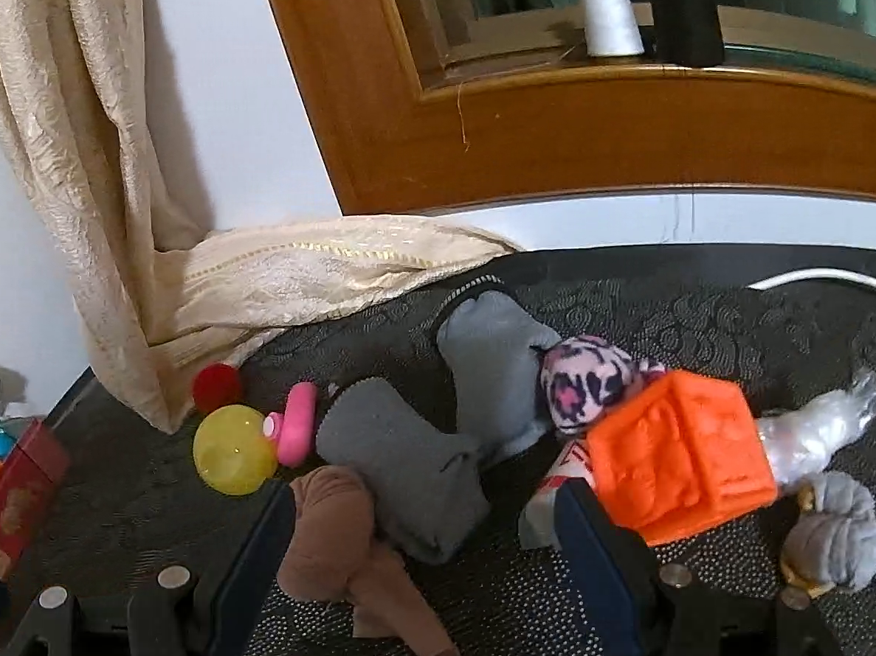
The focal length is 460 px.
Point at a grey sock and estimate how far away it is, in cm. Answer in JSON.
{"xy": [418, 470], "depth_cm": 18.8}
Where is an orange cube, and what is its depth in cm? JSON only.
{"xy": [680, 463], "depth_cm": 13.2}
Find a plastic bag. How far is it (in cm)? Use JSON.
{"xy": [799, 441], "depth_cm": 14.5}
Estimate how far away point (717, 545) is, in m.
0.159
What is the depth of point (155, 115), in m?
0.397
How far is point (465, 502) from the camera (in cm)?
19.1
